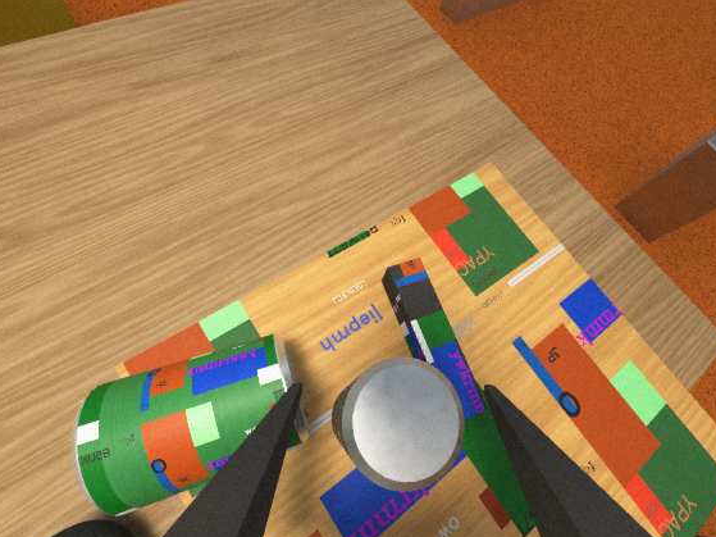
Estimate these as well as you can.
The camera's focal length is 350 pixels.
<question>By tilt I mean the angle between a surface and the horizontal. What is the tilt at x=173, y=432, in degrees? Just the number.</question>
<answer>10</answer>
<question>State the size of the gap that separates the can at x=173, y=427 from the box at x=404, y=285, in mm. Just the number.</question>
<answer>92</answer>
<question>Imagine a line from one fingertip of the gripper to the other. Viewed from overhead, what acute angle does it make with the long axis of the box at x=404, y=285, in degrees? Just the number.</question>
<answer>68</answer>
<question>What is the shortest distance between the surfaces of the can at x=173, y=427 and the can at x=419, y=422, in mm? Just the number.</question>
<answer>16</answer>
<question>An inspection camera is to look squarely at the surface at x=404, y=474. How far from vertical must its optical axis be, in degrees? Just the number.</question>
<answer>1</answer>
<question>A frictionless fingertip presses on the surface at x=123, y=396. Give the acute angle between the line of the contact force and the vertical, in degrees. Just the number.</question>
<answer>35</answer>
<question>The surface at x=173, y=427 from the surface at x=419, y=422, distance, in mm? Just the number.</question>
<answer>130</answer>
